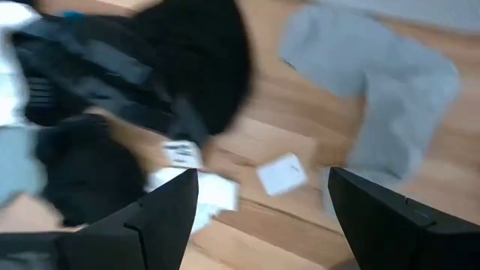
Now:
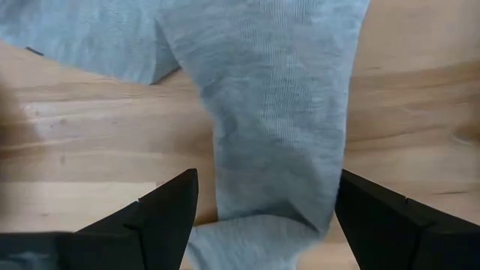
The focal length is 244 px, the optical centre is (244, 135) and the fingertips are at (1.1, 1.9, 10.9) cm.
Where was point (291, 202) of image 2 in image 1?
[389, 167]
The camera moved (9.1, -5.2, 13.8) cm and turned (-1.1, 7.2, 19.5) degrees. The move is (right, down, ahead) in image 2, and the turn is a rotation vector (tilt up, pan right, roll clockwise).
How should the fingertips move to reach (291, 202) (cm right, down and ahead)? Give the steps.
Same point in image 1: (389, 167)
Lens distortion: small
Without the rotation = (389, 167) rotated by (1.1, -7.2, -19.5) degrees = (352, 118)
Disparity in y = 118 - 202 = -84 px
Pixels from centre = 118 - 135 = -17 px
Depth = (focal length * move down - pixels from centre * move ahead) / disparity = (244 * (-5.2) - (-17) * 13.8) / (-84) = (-1268.8 - (-234.6)) / (-84) = -1034.2 / (-84) = 12.3 cm
Right of the camera = (x - centre x) * depth / focal length = (291 - 244) * 12.3 / 244 = 2.4 cm
Down from the camera = (y - centre y) * depth / focal length = (202 - 135) * 12.3 / 244 = 3.4 cm
Offset = (right, down, depth) - fingertips = (2.4, 3.4, 12.3) - (1.1, 1.9, 10.9) = (1.3, 1.5, 1.4) cm
Would closing now pinch that exact spot? no
